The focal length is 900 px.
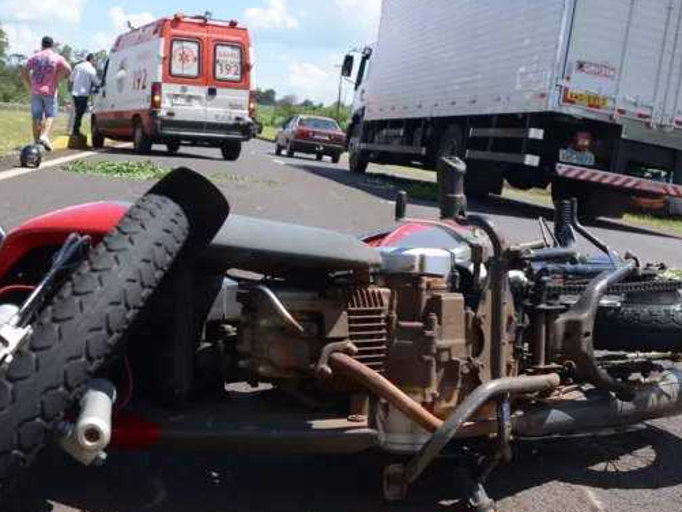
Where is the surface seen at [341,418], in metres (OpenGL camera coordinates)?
(0.00, -0.52, -2.89)

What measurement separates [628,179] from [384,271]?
12.3 metres

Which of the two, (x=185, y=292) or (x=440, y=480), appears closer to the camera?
(x=185, y=292)

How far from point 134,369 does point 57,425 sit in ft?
2.62

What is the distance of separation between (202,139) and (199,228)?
59.6ft

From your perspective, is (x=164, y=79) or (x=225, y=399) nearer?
(x=225, y=399)

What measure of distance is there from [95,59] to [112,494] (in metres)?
23.0

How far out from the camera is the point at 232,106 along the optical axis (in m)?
20.2

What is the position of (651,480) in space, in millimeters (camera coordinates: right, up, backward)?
(1216, -877, -3570)

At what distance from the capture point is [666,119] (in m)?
14.4

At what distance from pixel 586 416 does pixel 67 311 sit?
214cm

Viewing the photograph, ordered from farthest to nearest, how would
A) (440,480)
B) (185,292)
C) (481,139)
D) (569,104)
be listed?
(481,139) → (569,104) → (440,480) → (185,292)

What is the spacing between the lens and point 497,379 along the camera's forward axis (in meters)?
3.07

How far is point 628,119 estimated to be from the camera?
46.8 feet

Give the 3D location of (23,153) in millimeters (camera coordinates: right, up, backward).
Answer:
(-1923, 623, -5415)

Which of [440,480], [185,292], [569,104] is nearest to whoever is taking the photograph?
[185,292]

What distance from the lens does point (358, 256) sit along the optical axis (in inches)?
111

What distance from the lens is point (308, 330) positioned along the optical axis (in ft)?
9.19

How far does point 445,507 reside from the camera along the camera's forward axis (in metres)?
3.14

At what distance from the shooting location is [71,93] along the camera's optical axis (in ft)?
70.2

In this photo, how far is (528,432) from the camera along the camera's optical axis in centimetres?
327

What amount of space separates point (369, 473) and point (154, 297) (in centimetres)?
124

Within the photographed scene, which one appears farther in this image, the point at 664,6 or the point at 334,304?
the point at 664,6
